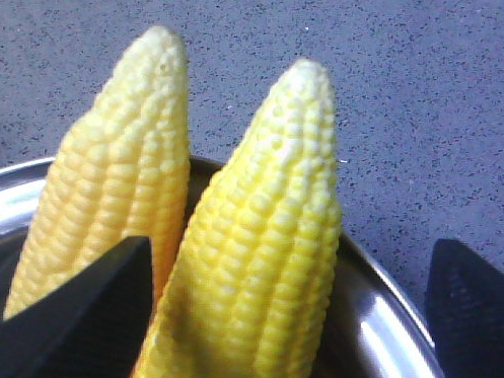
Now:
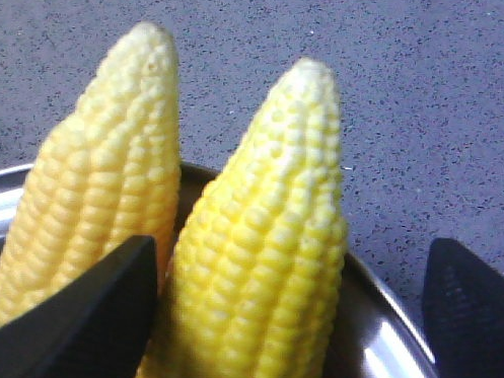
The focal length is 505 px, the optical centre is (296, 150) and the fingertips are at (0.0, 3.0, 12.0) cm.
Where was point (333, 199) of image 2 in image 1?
[328, 185]
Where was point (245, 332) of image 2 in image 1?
[251, 305]
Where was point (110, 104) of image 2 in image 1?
[125, 102]
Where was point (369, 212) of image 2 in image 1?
[364, 203]
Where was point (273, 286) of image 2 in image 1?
[275, 263]
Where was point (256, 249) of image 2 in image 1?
[259, 231]
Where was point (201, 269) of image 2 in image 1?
[210, 249]
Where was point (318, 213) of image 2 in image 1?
[315, 198]
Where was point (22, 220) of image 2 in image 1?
[46, 209]
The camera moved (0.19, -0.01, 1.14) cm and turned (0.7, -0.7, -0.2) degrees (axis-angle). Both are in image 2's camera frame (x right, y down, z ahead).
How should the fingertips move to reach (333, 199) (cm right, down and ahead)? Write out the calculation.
Same point in image 1: (328, 185)
Lens distortion: small
Corrected for the turn = (328, 185) rotated by (-0.7, 0.7, 0.2) degrees = (334, 191)
Parallax in y = 191 - 199 = -8 px, too small to triangulate
Estimated depth: about 11.3 cm
Right of the camera = (x - centre x) * depth / focal length = (333 - 296) * 11.3 / 505 = 0.8 cm
Down from the camera = (y - centre y) * depth / focal length = (199 - 150) * 11.3 / 505 = 1.1 cm
Offset = (right, down, depth) - fingertips = (0.8, 1.1, 11.3) - (0.0, 3.0, 12.0) = (0.8, -1.9, -0.7) cm
Between the fingers? no
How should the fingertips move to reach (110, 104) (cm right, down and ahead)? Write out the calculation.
Same point in image 1: (125, 102)
Lens distortion: small
Corrected for the turn = (125, 102) rotated by (-0.7, 0.7, 0.2) degrees = (132, 108)
Parallax in x = 132 - 110 = 22 px
Pixels from centre = 132 - 296 = -164 px
Depth = (focal length * move right - pixels from centre * move ahead) / parallax = (505 * 0.19 - (-164) * 1.14) / 22 = (95.95 - (-186.96)) / 22 = 282.91 / 22 = 12.9 cm
Right of the camera = (x - centre x) * depth / focal length = (110 - 296) * 12.9 / 505 = -4.8 cm
Down from the camera = (y - centre y) * depth / focal length = (104 - 150) * 12.9 / 505 = -1.2 cm
Offset = (right, down, depth) - fingertips = (-4.8, -1.2, 12.9) - (0.0, 3.0, 12.0) = (-4.8, -4.2, 0.9) cm
Between the fingers? no
